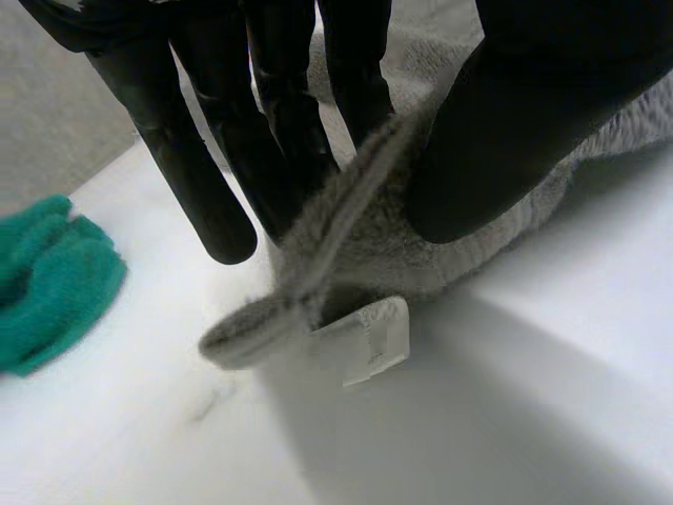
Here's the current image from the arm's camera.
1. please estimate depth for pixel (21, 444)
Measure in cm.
22.2
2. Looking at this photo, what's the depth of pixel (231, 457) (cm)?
15.5
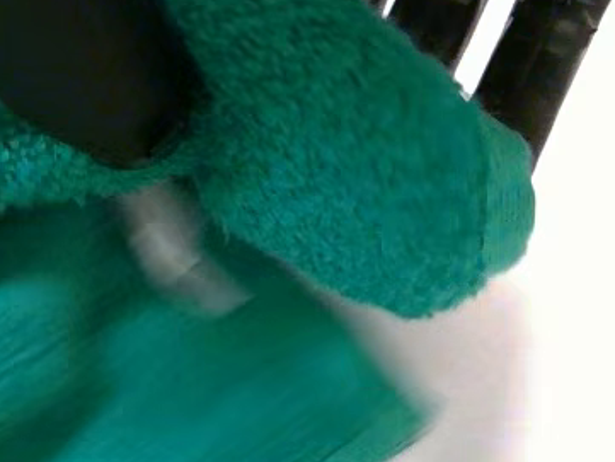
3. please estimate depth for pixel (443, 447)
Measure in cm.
15.5
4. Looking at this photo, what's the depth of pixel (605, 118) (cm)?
27.6
